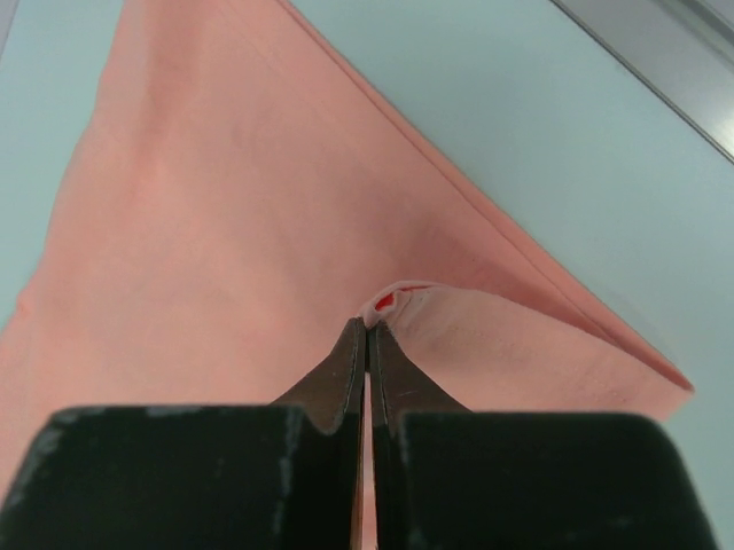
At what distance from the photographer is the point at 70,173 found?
28.7cm

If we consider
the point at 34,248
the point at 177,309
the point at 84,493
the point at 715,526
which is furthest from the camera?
the point at 34,248

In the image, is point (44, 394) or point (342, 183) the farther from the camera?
point (44, 394)

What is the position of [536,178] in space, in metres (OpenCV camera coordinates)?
(0.068, -0.042, 0.186)

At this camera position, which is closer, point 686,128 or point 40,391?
point 686,128

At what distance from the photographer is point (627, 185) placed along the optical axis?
173 millimetres

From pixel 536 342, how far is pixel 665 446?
0.559 ft

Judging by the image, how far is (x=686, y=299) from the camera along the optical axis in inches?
6.82

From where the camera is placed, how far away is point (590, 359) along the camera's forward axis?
0.620 feet

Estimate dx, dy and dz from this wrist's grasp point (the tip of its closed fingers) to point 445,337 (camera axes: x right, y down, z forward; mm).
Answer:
(34, 10, 54)

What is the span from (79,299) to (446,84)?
0.281m

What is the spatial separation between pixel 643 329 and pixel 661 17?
11.8cm

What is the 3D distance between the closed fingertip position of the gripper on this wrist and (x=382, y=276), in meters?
0.071

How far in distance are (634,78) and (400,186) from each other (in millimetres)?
100

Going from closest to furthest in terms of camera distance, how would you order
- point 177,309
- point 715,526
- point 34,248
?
point 715,526, point 177,309, point 34,248

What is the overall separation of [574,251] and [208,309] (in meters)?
0.201

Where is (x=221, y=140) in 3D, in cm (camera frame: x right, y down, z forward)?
(-8.1, -7.4, 23.9)

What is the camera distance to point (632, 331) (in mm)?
181

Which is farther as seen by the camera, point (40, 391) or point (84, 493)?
point (40, 391)

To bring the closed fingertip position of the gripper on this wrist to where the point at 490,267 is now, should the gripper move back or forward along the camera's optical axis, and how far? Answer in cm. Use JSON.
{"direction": "forward", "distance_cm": 4.7}

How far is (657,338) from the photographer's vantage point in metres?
0.180

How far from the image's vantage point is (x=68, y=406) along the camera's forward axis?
0.341 metres

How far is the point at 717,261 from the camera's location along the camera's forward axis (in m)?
0.167

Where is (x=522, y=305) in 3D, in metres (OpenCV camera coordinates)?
(0.065, 0.012, 0.195)

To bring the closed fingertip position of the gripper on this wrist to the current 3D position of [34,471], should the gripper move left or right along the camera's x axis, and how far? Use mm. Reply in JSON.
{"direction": "left", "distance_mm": 23}

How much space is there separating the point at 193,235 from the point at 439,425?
0.253 meters

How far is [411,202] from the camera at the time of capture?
0.674 feet
